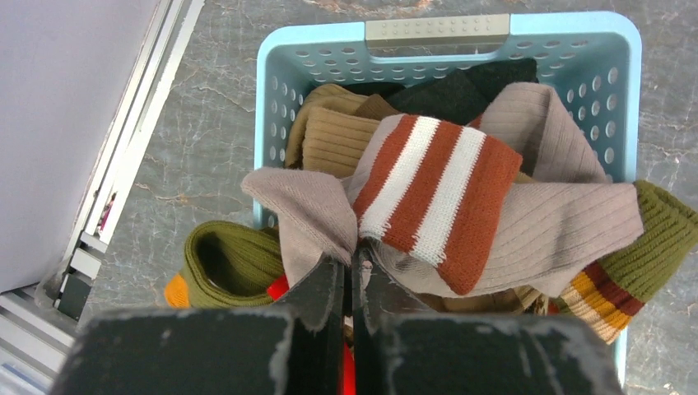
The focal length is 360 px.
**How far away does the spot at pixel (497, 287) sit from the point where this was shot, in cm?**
Around 15.0 centimeters.

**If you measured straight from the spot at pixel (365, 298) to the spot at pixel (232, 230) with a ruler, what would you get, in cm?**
My estimate is 13.7 centimeters.

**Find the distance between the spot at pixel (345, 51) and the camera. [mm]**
Somewhere near 219 millimeters.

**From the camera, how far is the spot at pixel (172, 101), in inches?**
Around 12.3 inches.

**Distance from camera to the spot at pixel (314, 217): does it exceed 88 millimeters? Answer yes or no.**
yes

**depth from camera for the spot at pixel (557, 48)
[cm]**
It's about 20.3 centimeters away.

